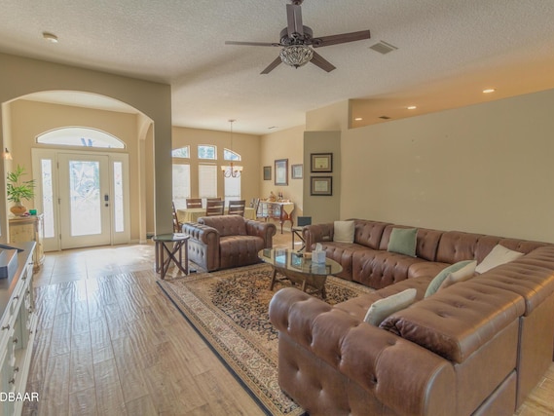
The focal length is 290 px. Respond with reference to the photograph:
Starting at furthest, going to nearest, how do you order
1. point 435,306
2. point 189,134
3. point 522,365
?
1. point 189,134
2. point 522,365
3. point 435,306

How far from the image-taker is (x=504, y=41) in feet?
10.0

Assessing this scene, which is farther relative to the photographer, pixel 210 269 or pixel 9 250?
pixel 210 269

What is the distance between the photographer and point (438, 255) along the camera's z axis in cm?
365

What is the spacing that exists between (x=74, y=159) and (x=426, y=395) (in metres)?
6.91

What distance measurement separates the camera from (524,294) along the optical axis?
1.65 m

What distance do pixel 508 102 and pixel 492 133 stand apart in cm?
37

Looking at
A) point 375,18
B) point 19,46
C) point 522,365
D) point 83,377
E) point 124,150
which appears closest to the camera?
point 522,365

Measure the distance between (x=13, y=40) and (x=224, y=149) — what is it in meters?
5.85

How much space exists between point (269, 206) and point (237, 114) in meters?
2.80

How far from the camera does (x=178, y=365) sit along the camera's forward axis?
7.31ft

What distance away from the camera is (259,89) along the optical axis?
4.71m

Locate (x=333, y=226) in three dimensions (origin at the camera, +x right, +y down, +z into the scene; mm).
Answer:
(932, 307, 4796)

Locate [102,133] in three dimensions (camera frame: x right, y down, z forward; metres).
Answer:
(-3.76, -1.60, 6.14)

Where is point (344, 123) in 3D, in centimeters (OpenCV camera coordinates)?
(126, -159, 544)

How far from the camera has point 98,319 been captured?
9.69ft

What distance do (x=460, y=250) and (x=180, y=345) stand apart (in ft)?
10.7

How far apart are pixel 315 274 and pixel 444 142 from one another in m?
2.66

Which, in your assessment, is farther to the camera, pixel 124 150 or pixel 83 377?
pixel 124 150

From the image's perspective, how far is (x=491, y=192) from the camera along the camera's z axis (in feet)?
11.8

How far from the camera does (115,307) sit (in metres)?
3.22

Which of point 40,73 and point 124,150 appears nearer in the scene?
point 40,73

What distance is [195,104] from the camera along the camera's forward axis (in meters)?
5.64
